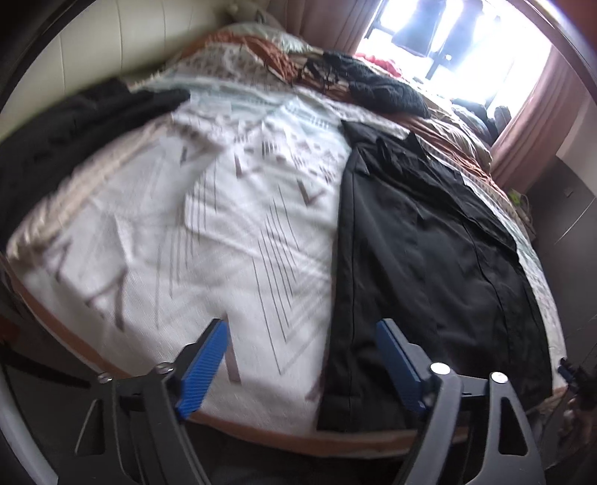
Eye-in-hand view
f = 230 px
**How far is it from the large black garment at (429,254) over to the spot at pixel (261,437) (mm)? Digits only. Answer 'N/A' if you can't see it.**
263

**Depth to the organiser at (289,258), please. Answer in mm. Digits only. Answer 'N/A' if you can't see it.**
N/A

**Locate the patterned bedspread and estimate the distance from the camera (mm). Answer 'N/A' if you can't see it.**
(209,224), 180 mm

**Need depth of the spot at pixel (351,186) from the camera. Answer in mm. Digits only.**
281

